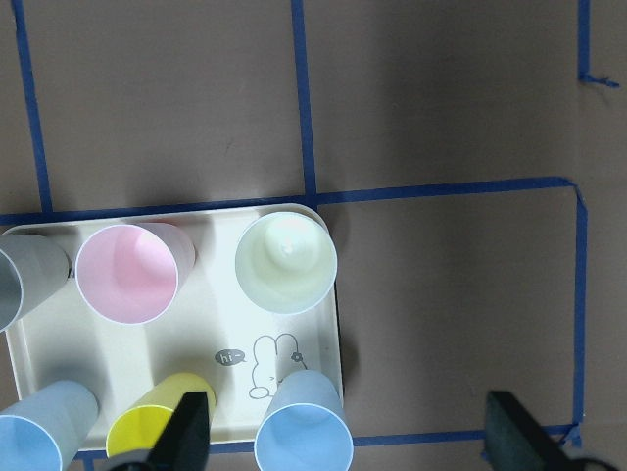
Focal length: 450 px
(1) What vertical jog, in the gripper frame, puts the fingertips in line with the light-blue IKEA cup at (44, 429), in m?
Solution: 0.113m down
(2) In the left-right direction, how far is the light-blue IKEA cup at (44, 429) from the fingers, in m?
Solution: 0.225m to the left
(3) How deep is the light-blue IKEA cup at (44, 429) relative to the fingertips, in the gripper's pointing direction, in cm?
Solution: 17.8cm
